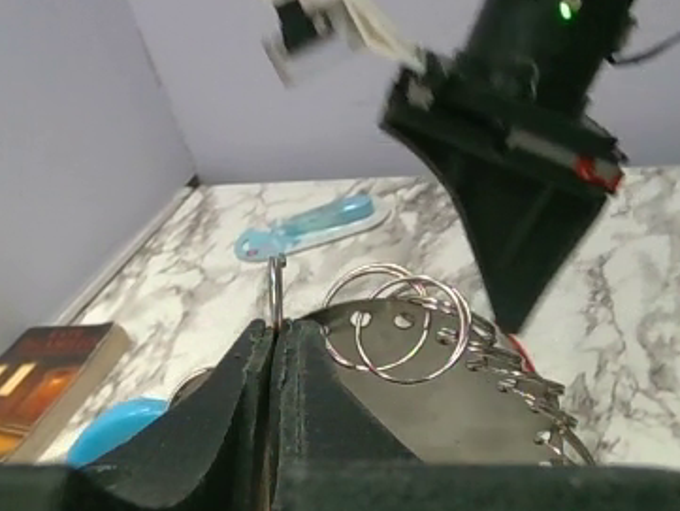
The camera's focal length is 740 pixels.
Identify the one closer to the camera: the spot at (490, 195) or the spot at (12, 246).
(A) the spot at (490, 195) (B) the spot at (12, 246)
A
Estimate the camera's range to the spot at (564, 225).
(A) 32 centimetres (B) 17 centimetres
A
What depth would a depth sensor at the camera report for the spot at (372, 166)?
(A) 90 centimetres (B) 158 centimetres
A
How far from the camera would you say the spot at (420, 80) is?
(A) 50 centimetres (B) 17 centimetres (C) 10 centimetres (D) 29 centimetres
D
